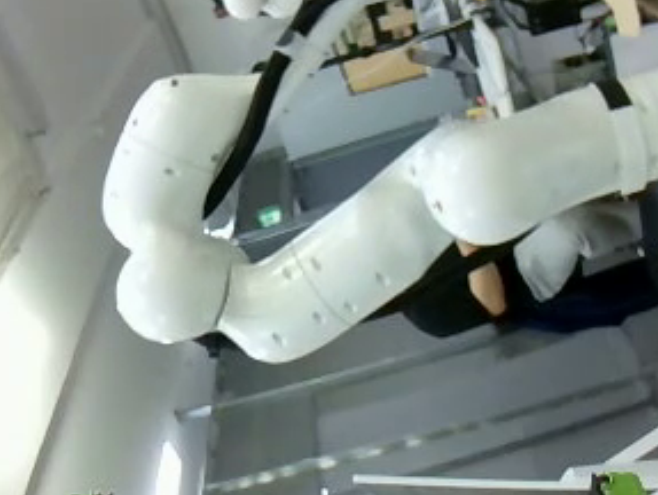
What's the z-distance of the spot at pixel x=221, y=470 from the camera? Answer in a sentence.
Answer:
The estimated depth of the spot at pixel x=221, y=470 from the camera is 3.86 metres.
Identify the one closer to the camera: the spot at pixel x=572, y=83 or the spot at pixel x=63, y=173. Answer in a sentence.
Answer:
In the depth comparison of the spot at pixel x=572, y=83 and the spot at pixel x=63, y=173, the closer one is the spot at pixel x=572, y=83.
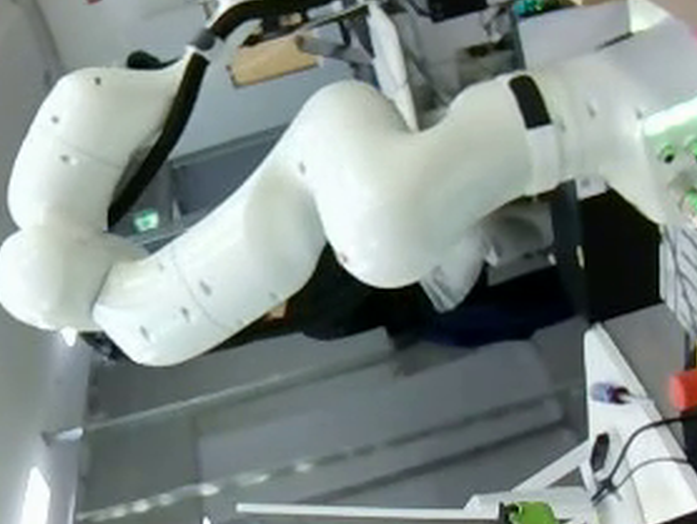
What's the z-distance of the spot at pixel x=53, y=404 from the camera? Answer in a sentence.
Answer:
The estimated depth of the spot at pixel x=53, y=404 from the camera is 3.97 metres.
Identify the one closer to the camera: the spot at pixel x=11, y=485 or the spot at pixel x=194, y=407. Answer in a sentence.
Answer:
In the depth comparison of the spot at pixel x=11, y=485 and the spot at pixel x=194, y=407, the closer one is the spot at pixel x=11, y=485.
